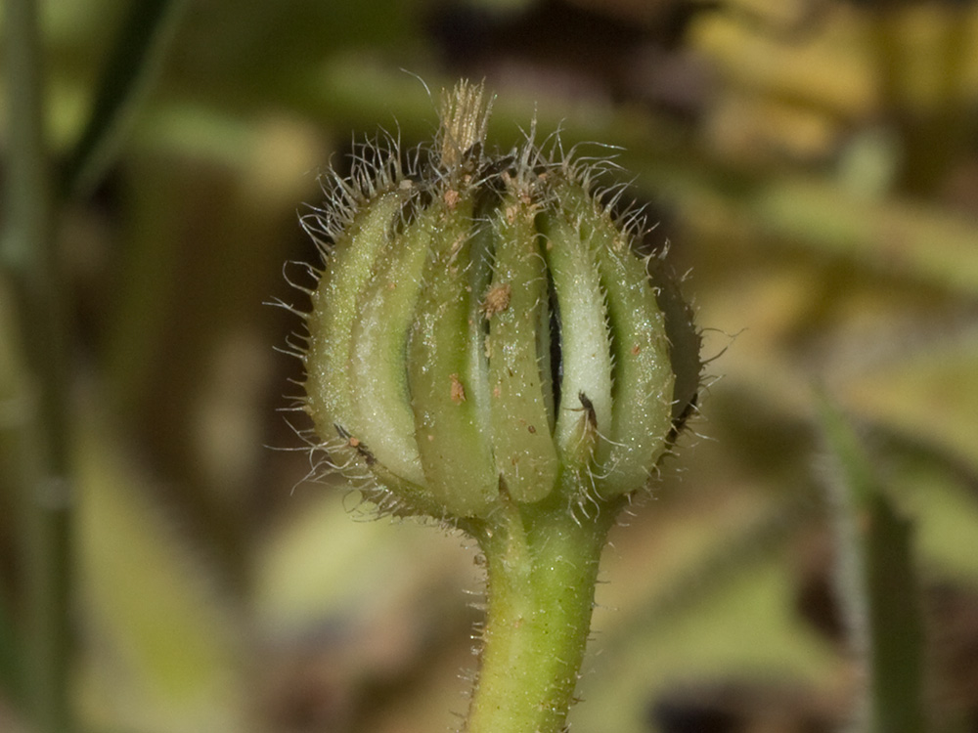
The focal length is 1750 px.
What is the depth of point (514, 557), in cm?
4.7
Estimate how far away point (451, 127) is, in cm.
4.5
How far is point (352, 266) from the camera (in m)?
0.045
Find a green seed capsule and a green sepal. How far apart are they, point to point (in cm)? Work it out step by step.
Green seed capsule: at (489, 334), depth ≈ 4.4 cm
Green sepal: at (449, 368), depth ≈ 4.4 cm
Gap in the image plane ≈ 0.1 cm
Depth gap = 4.4 − 4.4 = 0.0 cm
Distance = √(gap in the image plane² + depth gap²) = √(0.1² + 0.0²) = 0.1 cm
